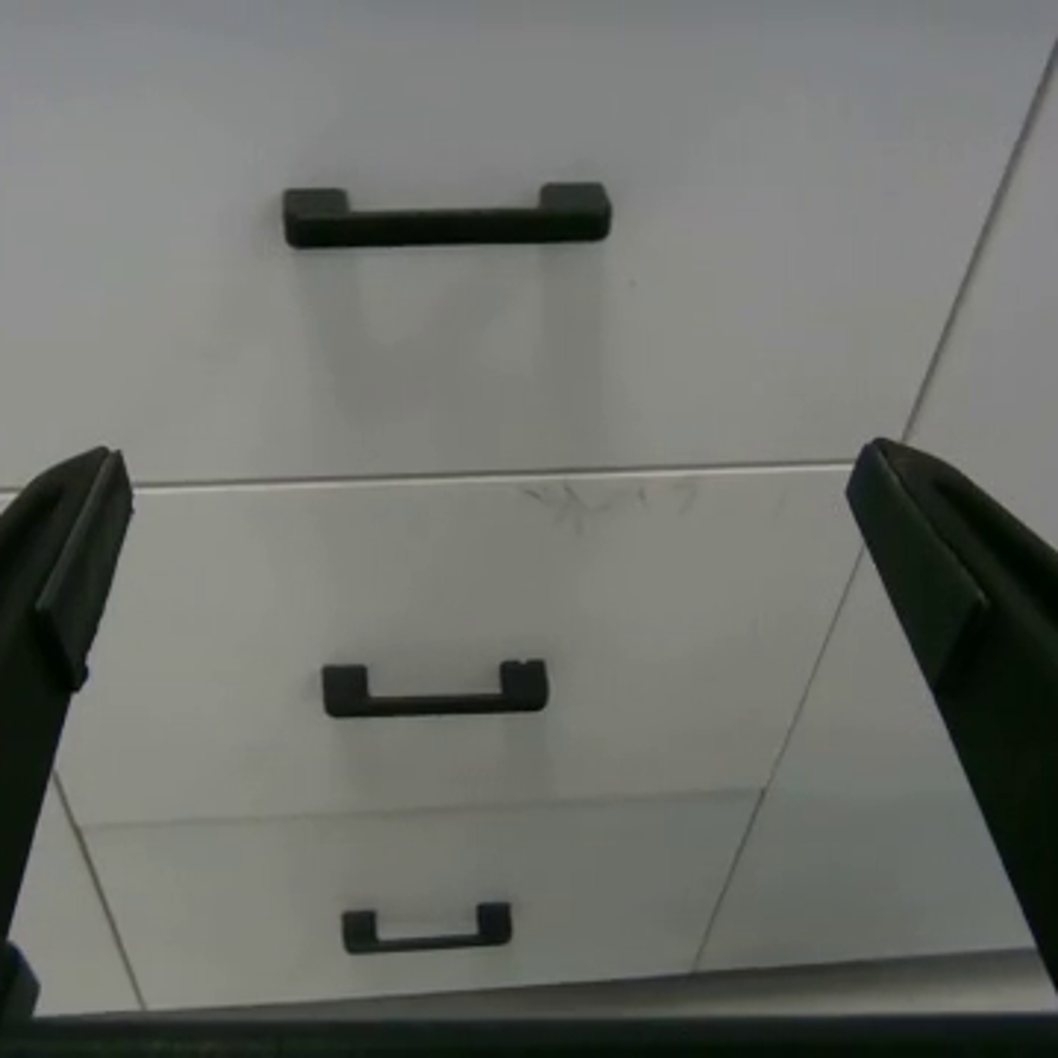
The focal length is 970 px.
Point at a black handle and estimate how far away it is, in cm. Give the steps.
Location: (448, 216)
Edges: (283, 220), (609, 212)
Size in the image = sqrt((609 - 283)**2 + (220 - 212)**2) = 326 px
Actual size ~ 10.2 cm
Depth = focal length * actual size / size in the image = 970 * 10.2 / 326 = 30.3 cm
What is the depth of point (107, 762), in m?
0.477
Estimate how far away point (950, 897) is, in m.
0.615
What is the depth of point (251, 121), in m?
0.297
